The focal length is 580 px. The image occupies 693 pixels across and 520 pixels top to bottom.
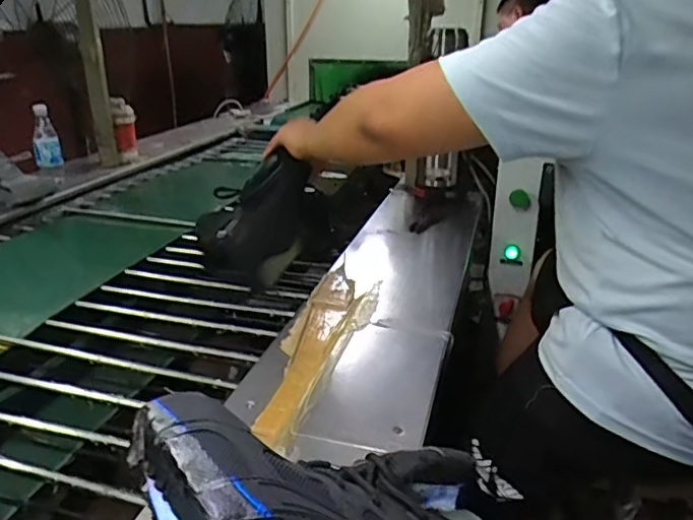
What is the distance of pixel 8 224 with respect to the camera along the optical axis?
4.355 feet

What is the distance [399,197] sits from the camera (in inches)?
57.34

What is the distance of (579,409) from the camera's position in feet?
2.353

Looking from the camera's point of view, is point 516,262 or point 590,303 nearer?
point 590,303

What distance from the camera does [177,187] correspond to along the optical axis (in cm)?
181.5

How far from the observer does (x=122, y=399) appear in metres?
0.760

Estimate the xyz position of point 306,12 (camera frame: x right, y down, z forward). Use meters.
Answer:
(-0.183, -1.125, 2.635)

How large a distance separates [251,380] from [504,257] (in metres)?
0.724

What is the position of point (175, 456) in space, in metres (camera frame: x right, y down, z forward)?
(-0.080, 0.092, 0.271)

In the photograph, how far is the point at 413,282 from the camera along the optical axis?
3.325ft

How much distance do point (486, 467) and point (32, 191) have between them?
1.163 meters

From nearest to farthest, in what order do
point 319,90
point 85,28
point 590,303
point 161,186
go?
1. point 590,303
2. point 85,28
3. point 161,186
4. point 319,90

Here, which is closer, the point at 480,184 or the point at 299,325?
the point at 299,325

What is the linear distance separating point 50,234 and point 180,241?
1.158 ft

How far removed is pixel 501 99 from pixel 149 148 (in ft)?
5.322

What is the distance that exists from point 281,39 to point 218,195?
1729mm

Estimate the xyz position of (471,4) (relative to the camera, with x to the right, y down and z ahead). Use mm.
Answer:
(502, -1023, 2319)

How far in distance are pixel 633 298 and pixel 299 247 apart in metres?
0.532

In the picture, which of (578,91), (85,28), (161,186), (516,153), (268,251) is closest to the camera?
(578,91)

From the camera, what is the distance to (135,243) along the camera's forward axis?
1.317 metres

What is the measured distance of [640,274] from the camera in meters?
0.650

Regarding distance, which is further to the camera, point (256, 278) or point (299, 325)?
point (256, 278)

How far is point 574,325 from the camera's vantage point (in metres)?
0.745
